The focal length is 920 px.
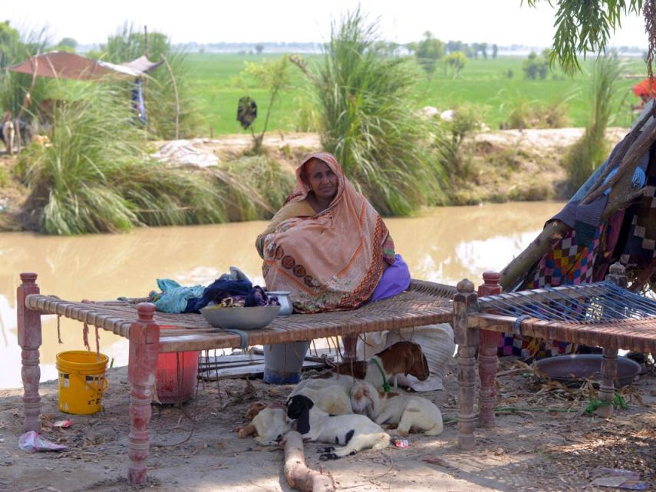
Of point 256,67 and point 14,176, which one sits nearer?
point 14,176

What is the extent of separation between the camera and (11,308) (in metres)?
7.62

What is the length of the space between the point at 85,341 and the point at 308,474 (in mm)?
1350

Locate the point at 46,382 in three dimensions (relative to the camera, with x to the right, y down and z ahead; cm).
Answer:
(-148, 72, 484)

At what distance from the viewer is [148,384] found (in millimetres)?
3176

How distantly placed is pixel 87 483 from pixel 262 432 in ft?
2.58

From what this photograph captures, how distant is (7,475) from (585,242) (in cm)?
305

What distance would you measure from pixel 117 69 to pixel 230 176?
2.22m

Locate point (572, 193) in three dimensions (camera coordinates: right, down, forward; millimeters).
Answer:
(3696, -788, 13981)

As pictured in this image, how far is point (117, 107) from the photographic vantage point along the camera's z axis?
1126 centimetres

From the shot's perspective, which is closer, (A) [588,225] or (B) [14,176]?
(A) [588,225]

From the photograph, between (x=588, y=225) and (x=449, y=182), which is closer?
(x=588, y=225)

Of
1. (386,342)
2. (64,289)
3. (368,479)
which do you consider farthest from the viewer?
(64,289)

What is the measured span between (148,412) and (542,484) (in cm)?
140

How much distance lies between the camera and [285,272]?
4.39 metres

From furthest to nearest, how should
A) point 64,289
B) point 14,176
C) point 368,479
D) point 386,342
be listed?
1. point 14,176
2. point 64,289
3. point 386,342
4. point 368,479

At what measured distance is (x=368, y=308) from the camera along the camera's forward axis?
4.30m

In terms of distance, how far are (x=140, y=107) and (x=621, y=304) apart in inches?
402

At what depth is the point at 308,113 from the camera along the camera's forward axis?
13.8 m

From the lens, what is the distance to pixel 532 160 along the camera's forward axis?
1442cm

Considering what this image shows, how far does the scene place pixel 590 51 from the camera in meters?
5.68

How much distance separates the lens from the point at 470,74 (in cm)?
6125

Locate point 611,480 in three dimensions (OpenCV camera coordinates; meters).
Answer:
(1.00, 0.82, 3.25)
